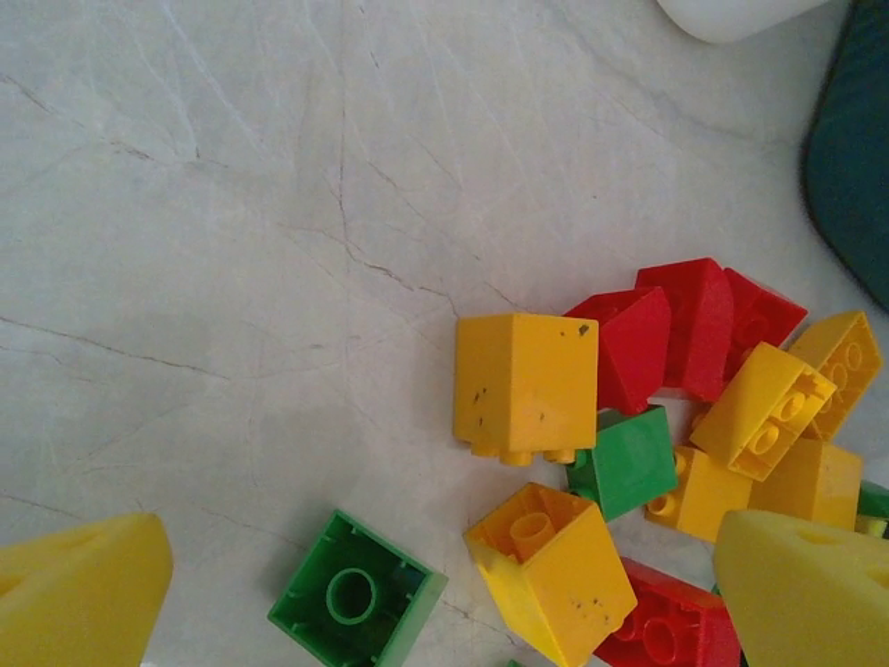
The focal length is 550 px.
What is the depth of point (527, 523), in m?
0.172
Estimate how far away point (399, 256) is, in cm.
16.9
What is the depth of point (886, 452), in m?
0.302
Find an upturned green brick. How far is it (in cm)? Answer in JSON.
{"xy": [354, 599], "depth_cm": 14.6}
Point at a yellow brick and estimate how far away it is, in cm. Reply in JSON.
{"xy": [554, 570], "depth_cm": 15.3}
